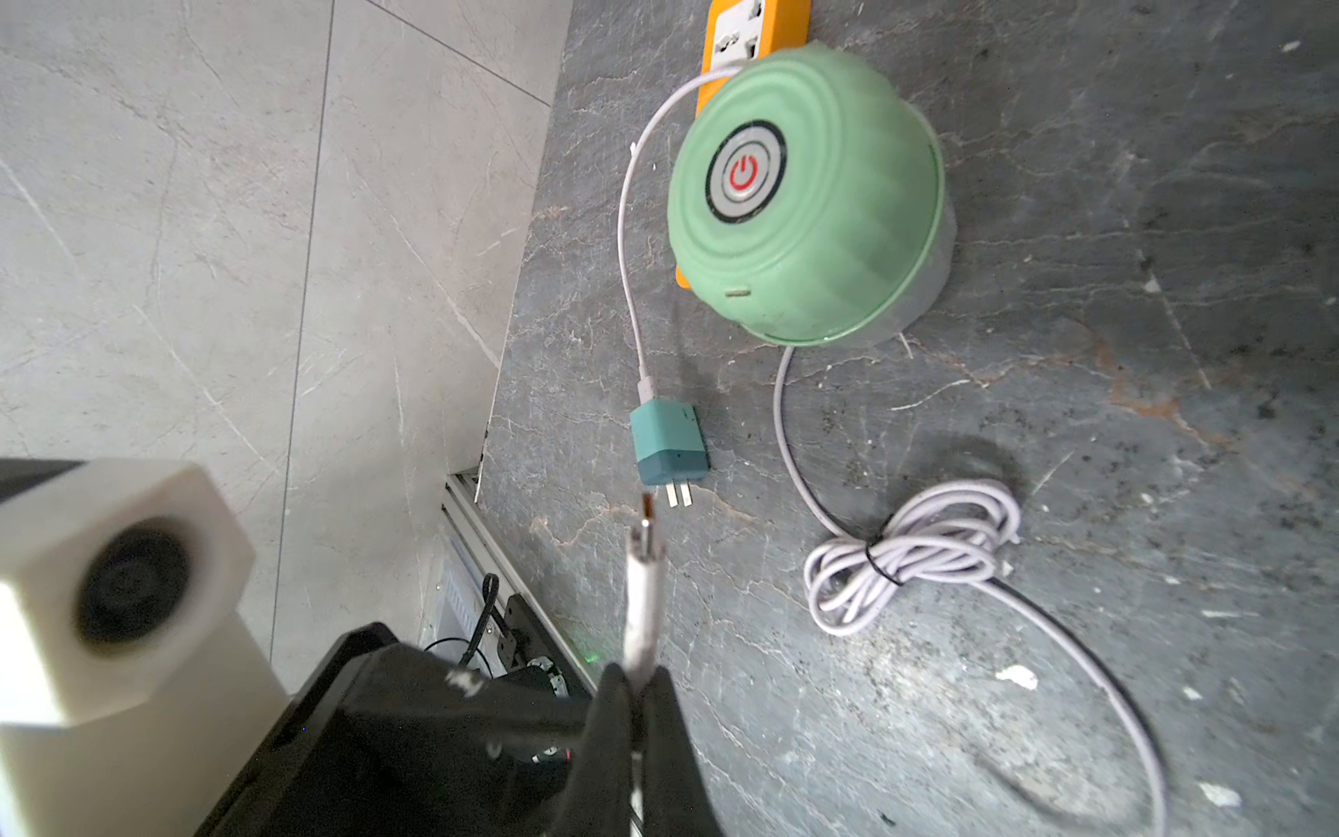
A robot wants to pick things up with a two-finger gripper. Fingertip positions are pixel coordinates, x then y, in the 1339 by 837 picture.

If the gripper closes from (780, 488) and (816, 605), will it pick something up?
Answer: No

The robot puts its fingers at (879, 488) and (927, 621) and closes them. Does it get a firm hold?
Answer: Yes

